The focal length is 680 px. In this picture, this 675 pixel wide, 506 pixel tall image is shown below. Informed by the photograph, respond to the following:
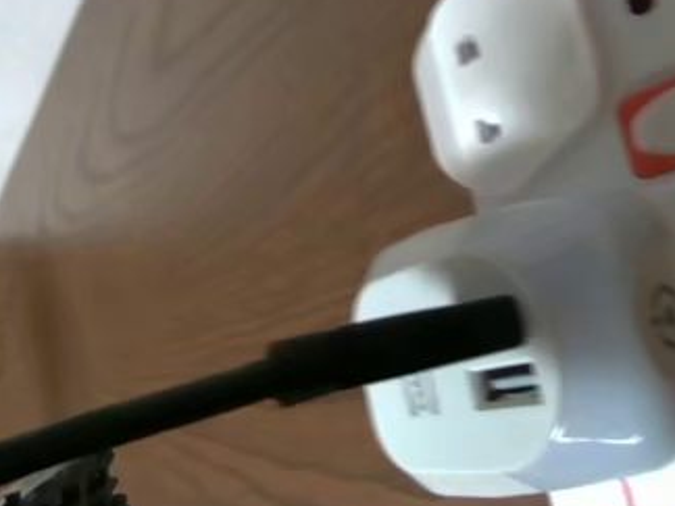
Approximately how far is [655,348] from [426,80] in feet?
0.284

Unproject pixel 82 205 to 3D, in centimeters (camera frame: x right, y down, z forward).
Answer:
(-20.0, -3.9, 56.6)

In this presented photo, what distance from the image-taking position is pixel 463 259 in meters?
0.108

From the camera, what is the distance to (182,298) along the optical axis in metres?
0.393

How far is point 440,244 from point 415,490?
5.31 inches

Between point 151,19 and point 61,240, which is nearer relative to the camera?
point 151,19

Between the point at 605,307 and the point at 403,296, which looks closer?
the point at 605,307

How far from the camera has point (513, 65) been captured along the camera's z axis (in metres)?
0.133

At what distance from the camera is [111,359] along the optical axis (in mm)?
540

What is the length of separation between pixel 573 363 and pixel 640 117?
0.049 meters

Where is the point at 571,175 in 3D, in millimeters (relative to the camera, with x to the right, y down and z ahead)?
(45, -15, 125)

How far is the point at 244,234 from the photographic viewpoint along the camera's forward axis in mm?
316

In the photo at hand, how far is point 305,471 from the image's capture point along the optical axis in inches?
11.40

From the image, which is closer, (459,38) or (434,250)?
(434,250)

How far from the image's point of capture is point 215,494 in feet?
1.258

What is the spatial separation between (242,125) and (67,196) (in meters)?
0.352

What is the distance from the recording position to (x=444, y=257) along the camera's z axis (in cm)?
11.3

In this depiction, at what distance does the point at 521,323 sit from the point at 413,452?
4.0cm

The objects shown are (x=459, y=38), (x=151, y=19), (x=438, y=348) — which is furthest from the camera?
(x=151, y=19)

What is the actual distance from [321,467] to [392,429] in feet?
0.517

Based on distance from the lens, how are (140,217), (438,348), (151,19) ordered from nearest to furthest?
(438,348) < (151,19) < (140,217)

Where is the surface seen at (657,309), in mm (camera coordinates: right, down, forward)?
(45, 8, 91)

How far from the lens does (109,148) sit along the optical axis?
1.599 ft
